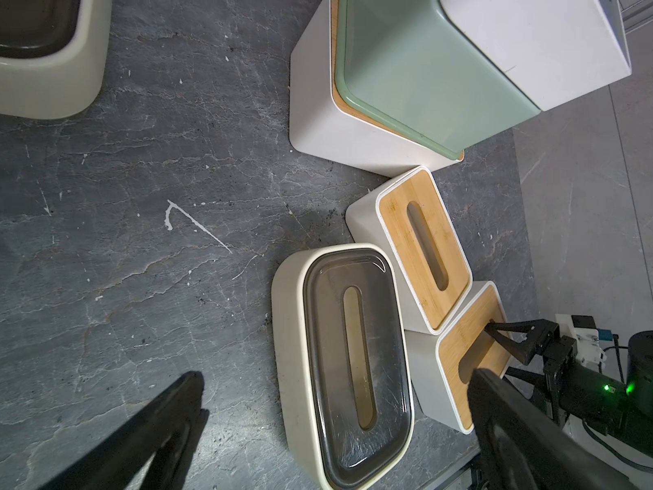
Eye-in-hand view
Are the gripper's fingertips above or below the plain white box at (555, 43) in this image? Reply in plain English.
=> The gripper's fingertips appear below the plain white box at (555, 43) in the image.
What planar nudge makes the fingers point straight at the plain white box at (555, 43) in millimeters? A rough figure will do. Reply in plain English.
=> 156 millimeters to the right and 114 millimeters up.
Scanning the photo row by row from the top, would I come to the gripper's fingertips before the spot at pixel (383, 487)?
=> Yes.
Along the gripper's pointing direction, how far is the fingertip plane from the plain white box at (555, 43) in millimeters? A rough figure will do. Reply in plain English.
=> 171 millimeters in the pointing direction.
